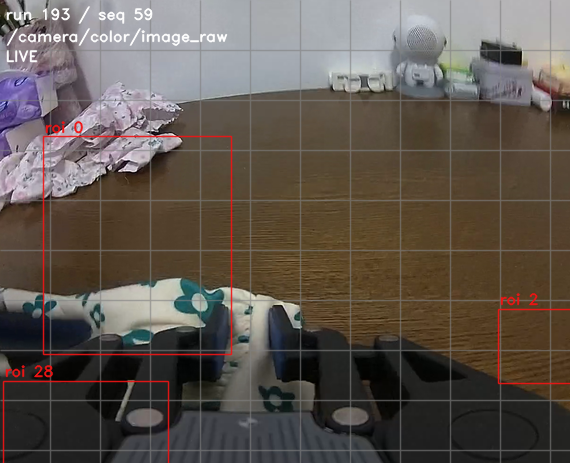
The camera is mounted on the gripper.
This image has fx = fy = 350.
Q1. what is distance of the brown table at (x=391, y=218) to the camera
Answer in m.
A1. 0.256 meters

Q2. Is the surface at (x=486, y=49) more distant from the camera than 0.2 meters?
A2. Yes

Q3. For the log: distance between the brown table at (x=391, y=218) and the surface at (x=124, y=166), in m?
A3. 0.304 meters

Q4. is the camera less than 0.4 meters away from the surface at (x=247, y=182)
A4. Yes

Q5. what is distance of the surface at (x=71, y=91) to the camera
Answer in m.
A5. 0.568 meters

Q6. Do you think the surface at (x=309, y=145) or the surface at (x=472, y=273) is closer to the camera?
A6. The surface at (x=472, y=273)

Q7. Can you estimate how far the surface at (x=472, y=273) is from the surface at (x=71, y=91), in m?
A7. 0.722 meters

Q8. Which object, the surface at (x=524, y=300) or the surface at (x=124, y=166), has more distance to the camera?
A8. The surface at (x=124, y=166)

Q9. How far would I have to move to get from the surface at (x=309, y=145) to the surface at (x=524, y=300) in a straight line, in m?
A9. 0.271 meters

